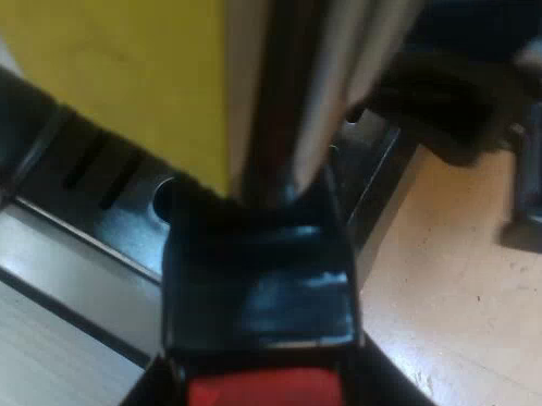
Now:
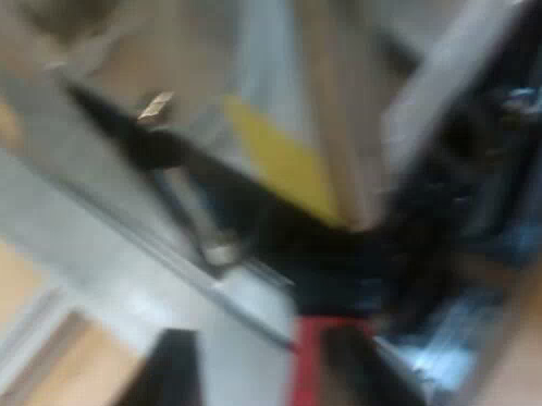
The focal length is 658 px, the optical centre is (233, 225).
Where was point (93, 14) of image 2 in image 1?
out of view
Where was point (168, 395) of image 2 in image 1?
on the gripper
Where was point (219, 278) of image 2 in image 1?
out of view
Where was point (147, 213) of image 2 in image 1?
out of view
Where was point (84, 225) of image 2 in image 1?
out of view
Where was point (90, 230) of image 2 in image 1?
out of view
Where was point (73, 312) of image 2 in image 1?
out of view
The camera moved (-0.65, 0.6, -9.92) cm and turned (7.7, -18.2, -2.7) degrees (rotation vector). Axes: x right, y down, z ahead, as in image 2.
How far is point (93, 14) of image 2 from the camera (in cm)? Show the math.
In image 1: out of view, so can't triangulate
Estimated depth ≈ 16.0 cm
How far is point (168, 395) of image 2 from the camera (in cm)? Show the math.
In image 1: it moves with the camera, so can't triangulate
Estimated depth ≈ 9.9 cm
